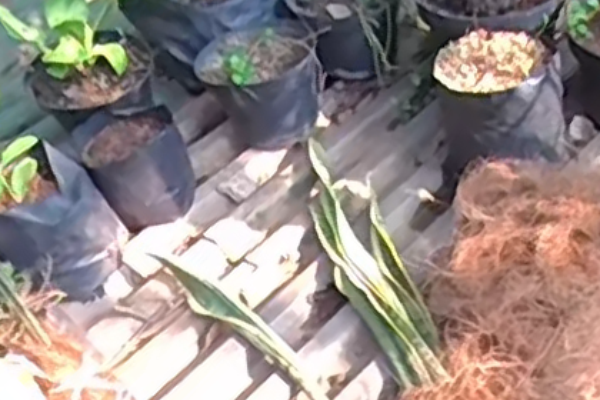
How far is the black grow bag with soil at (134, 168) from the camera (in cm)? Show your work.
Opposite edges: (106, 113), (155, 225)
True span ≈ 16.7 cm
Apparent span = √((155 - 106)² + (225 - 113)²) = 122 px
Focal length ≈ 840 px
Distance = focal length · true span / apparent span = 840 · 16.7 / 122 = 115.0 cm
